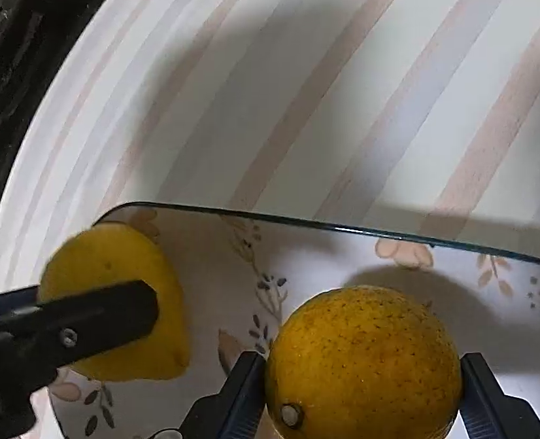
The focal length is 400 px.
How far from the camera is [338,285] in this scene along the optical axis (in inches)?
5.52

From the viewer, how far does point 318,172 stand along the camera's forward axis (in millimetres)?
167

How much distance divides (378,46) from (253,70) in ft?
0.204

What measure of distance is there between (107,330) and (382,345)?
83 mm

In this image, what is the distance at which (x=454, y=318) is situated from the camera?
120mm

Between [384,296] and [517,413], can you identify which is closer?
[517,413]

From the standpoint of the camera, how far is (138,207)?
0.172m

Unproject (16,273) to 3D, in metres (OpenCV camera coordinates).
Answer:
(-0.202, 0.035, 0.269)

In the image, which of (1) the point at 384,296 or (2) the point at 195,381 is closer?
(1) the point at 384,296

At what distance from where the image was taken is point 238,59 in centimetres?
19.8

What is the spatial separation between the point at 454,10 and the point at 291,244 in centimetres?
12.7

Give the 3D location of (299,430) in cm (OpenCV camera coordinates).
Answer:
(0.5, 5.0, 8.7)

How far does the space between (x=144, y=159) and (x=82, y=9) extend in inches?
7.68

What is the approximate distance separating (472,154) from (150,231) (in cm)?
13.5

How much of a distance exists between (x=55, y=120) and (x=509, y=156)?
0.295m

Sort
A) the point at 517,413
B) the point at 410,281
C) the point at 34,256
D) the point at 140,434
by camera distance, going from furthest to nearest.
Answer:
the point at 34,256 > the point at 140,434 > the point at 410,281 > the point at 517,413

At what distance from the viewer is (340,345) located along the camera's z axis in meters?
0.089

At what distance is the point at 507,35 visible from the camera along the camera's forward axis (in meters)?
0.139

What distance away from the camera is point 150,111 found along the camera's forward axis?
0.220 metres

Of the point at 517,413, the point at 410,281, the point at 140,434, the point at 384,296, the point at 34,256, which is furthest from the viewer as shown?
the point at 34,256

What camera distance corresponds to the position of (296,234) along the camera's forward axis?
0.138 metres

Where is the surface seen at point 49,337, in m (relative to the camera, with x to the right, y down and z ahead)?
(-0.060, 0.028, 0.092)
